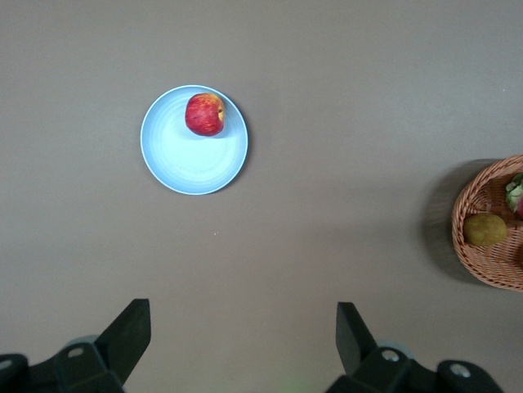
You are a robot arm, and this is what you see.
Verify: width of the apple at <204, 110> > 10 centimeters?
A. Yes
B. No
B
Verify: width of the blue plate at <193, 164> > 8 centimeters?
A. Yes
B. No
A
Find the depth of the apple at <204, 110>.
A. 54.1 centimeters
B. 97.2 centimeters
A
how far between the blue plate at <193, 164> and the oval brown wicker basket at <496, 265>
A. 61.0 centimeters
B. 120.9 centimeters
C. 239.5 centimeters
A
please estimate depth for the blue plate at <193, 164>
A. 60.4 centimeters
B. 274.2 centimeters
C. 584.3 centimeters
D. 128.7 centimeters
A
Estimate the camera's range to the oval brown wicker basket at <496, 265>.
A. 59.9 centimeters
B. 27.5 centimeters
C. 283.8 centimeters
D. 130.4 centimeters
A
